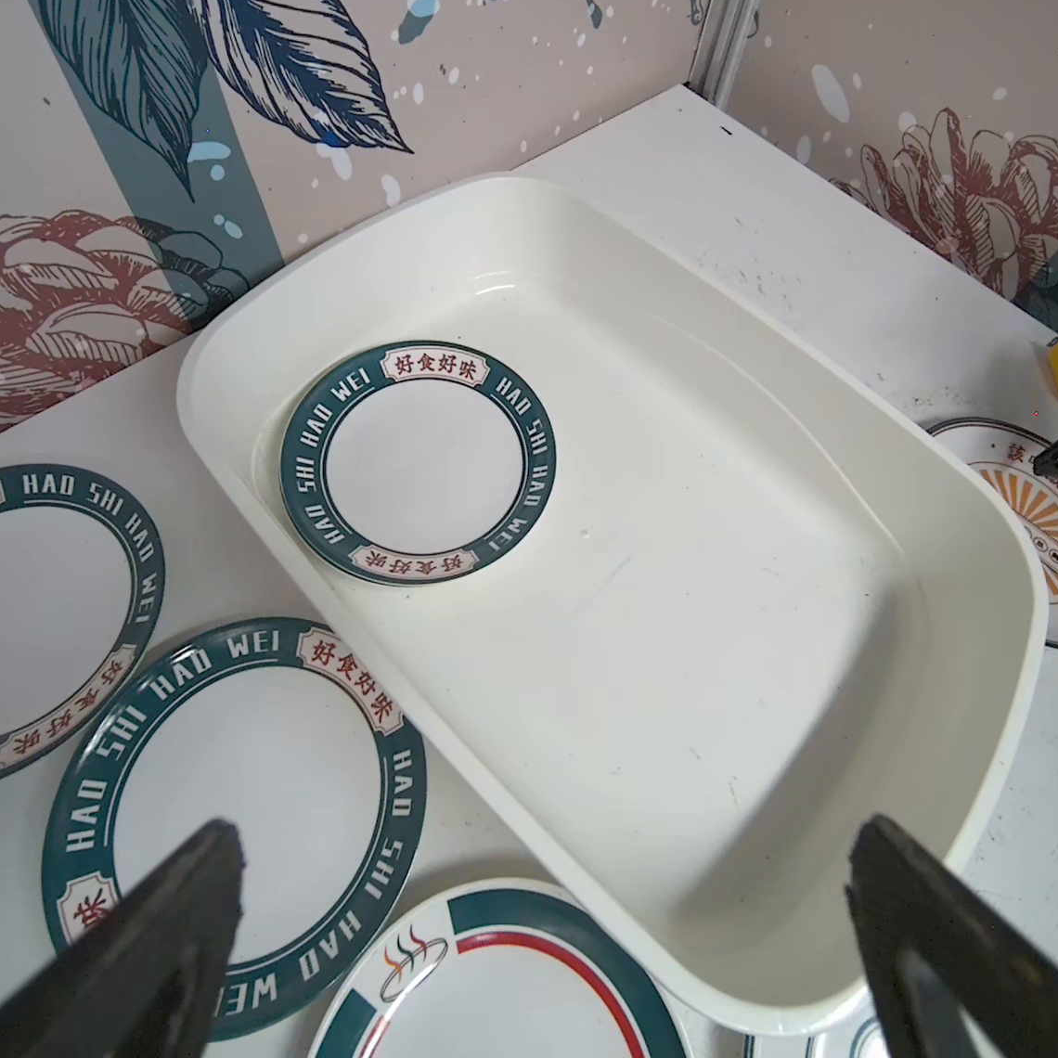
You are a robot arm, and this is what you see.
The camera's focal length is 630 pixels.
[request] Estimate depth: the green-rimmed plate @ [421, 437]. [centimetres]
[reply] About 43.9 centimeters
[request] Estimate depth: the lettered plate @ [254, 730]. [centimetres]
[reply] About 34.4 centimeters
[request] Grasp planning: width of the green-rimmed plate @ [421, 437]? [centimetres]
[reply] About 17.9 centimeters
